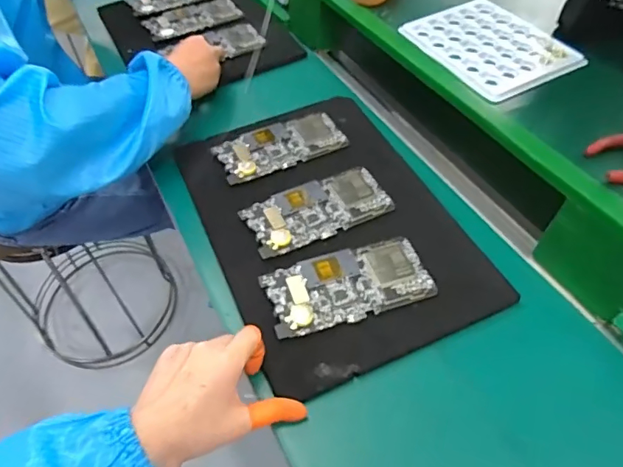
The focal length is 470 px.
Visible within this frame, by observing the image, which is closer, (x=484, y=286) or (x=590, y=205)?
(x=590, y=205)

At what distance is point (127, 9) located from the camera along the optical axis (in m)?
0.753

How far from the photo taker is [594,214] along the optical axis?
1.347 ft

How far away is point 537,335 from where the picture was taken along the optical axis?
0.447 m

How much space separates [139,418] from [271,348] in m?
0.122

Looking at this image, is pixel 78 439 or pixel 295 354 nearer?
pixel 78 439

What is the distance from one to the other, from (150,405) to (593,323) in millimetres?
389

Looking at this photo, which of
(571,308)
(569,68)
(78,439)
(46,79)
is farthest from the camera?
(569,68)

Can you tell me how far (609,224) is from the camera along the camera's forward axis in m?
0.402

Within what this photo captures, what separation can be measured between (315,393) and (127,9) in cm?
68.8

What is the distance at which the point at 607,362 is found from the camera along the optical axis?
426 mm

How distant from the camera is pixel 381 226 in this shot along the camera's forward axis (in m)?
0.506

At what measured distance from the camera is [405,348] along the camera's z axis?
434 millimetres

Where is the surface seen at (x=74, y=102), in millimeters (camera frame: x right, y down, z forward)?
(-227, -125, 433)

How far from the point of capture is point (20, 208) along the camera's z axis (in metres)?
0.678

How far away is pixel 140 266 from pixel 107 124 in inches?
41.84

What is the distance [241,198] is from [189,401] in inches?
9.37

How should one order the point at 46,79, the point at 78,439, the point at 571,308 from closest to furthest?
the point at 78,439, the point at 46,79, the point at 571,308

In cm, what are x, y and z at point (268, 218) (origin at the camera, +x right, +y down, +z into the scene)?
(-4.8, -1.7, 50.2)

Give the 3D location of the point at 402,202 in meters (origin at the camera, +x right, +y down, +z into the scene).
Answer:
(0.097, -0.034, 0.524)

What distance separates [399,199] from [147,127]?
28.3 cm

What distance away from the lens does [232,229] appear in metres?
0.497

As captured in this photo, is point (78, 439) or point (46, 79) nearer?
point (78, 439)
